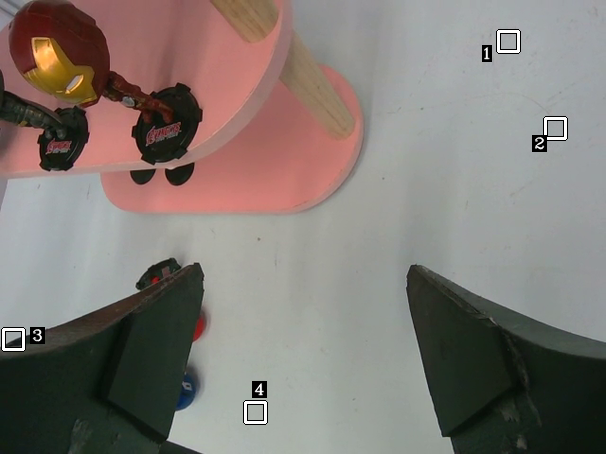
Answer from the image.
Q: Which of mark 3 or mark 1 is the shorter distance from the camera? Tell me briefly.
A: Mark 1, by the look of it.
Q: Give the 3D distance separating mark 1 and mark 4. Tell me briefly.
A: ~46.2 centimetres
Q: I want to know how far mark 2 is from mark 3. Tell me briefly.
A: Approximately 80.2 centimetres.
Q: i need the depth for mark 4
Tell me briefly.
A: It's 39.9 centimetres away.
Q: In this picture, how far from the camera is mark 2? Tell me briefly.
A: 32.9 centimetres or so.
